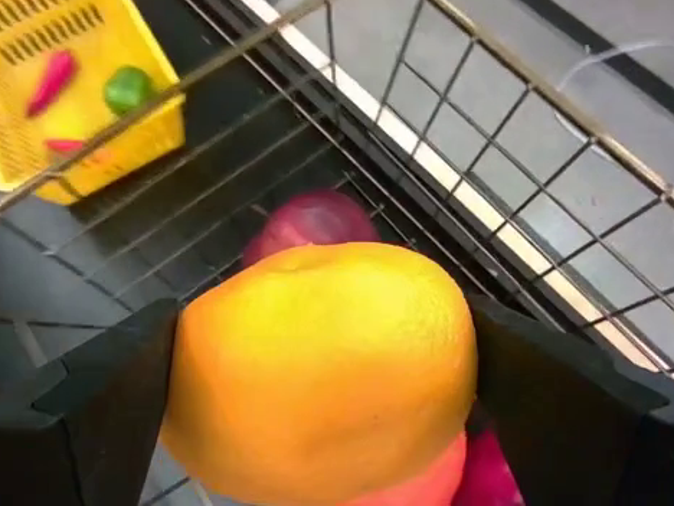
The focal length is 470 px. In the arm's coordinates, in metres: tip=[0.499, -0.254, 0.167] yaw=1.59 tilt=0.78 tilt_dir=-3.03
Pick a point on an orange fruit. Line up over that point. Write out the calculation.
Orange fruit: pixel (323, 389)
Going straight down, the gripper lands at: (332, 324)
Error right in the picture ≈ -0.001 m
Error up in the picture ≈ -0.018 m
Picture right, in the arm's axes = (cos(yaw), sin(yaw)) = (cos(1.59), sin(1.59)) = (-0.019, 1.000)
Picture up, in the arm's axes = (-sin(yaw), cos(yaw)) = (-1.000, -0.019)
Move = error right × picture right + error up × picture up = -0.001 × (-0.019, 1.000) + (-0.018) × (-1.000, -0.019) = (0.018, -0.001) m
Target = tip + move = (0.499, -0.254) + (0.018, -0.001) = (0.517, -0.255) m
Length of the move = √(0.018² + (-0.001)²) = 0.018 m
Lined up before the move (within 0.02 m)? 0.018 < 0.02, so yes
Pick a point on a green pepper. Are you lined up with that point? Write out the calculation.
Green pepper: pixel (127, 90)
Going straight down, the gripper lands at: (332, 324)
Error right in the picture ≈ -0.122 m
Error up in the picture ≈ 0.179 m
Picture right, in the arm's axes = (cos(yaw), sin(yaw)) = (cos(1.59), sin(1.59)) = (-0.019, 1.000)
Picture up, in the arm's axes = (-sin(yaw), cos(yaw)) = (-1.000, -0.019)
Move = error right × picture right + error up × picture up = -0.122 × (-0.019, 1.000) + 0.179 × (-1.000, -0.019) = (-0.177, -0.125) m
Target = tip + move = (0.499, -0.254) + (-0.177, -0.125) = (0.322, -0.379) m
Length of the move = √((-0.177)² + (-0.125)²) = 0.217 m
Lined up (within 0.02 m)? 0.217 ≥ 0.02, so no
